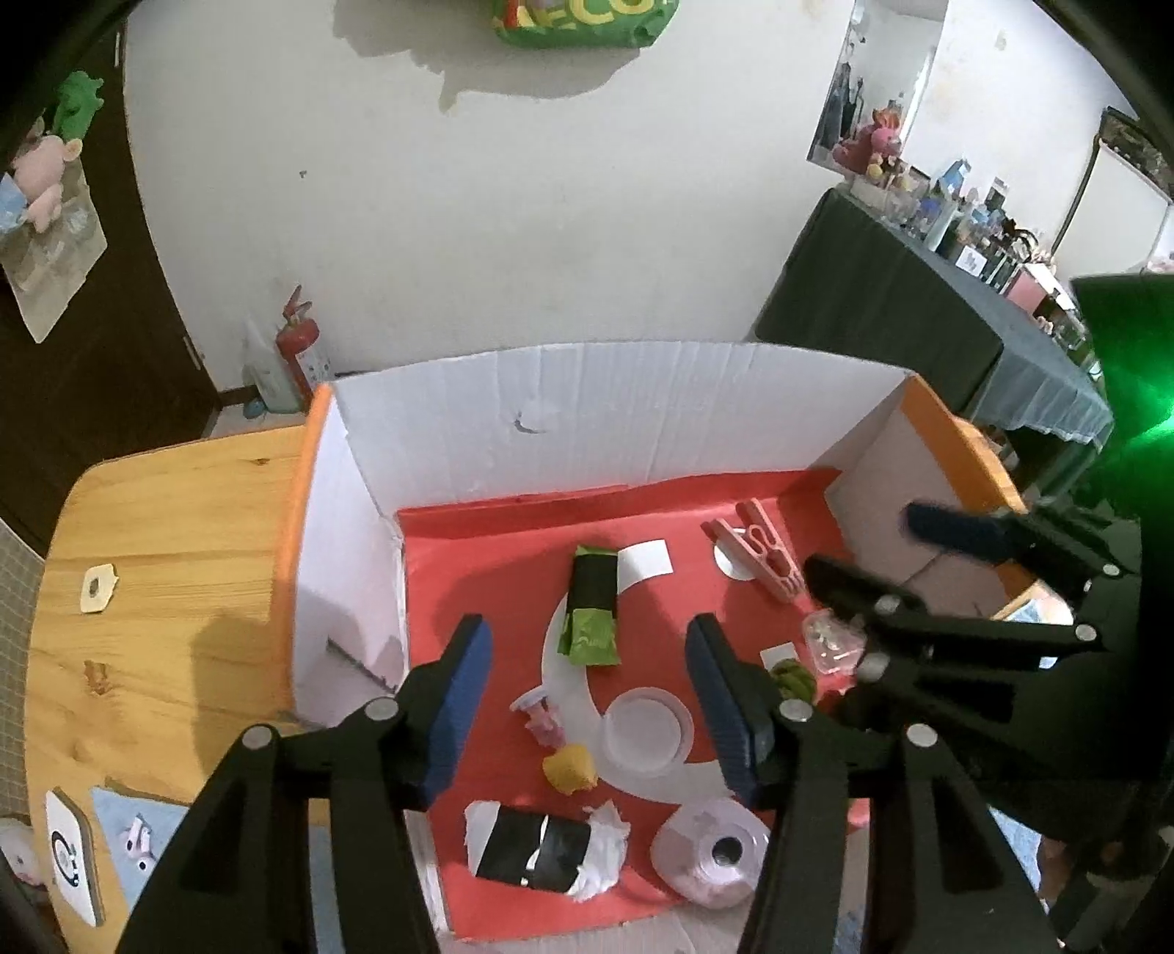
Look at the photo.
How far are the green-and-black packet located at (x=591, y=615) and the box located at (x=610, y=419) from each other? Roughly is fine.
Approximately 9 centimetres.
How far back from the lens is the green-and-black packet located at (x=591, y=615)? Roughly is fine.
About 20 centimetres from the camera.
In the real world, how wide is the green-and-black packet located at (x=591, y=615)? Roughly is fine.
Looks like 2 centimetres.
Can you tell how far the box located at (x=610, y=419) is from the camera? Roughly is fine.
It's roughly 19 centimetres from the lens.
